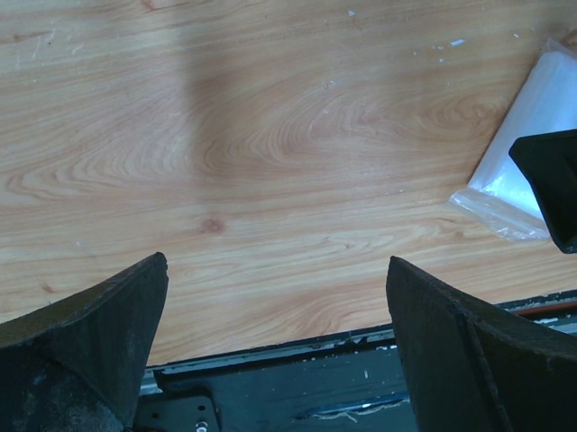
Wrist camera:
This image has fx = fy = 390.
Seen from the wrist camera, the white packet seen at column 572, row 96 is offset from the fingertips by 18.6 cm to the right.
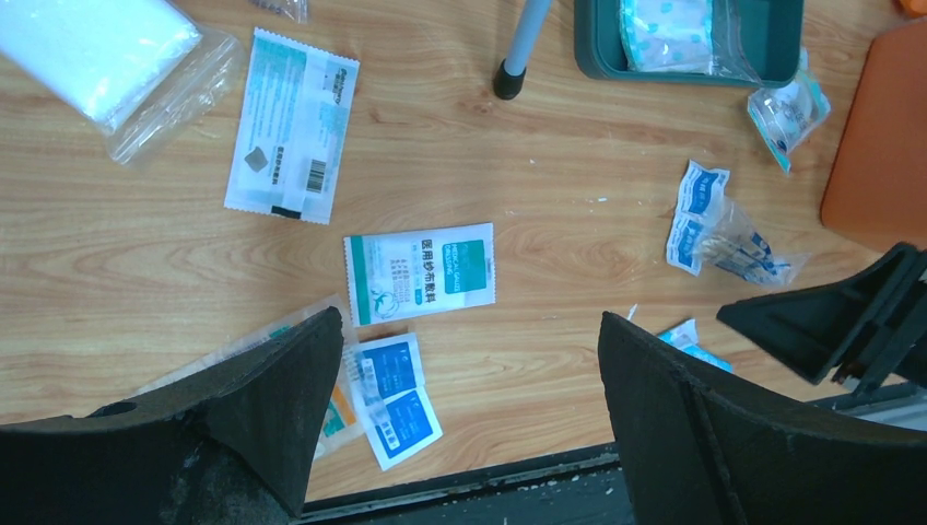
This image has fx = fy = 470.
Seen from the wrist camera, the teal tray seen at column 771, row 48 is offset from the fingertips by 26.3 cm to the right.
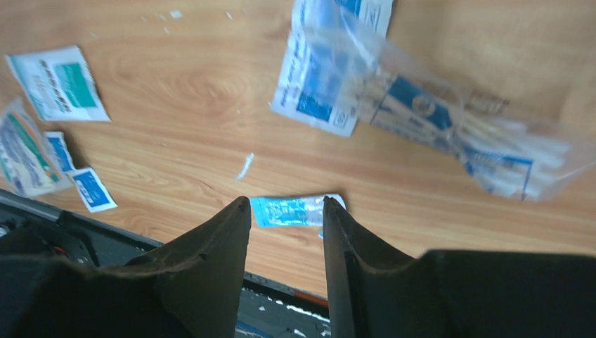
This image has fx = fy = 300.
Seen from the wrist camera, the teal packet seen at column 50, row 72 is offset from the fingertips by 19.8 cm to the left.
